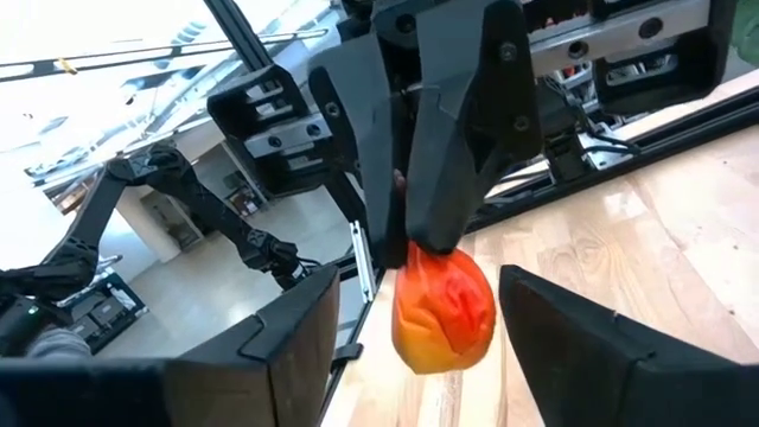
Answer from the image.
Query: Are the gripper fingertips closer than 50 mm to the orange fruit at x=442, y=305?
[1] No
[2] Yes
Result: 2
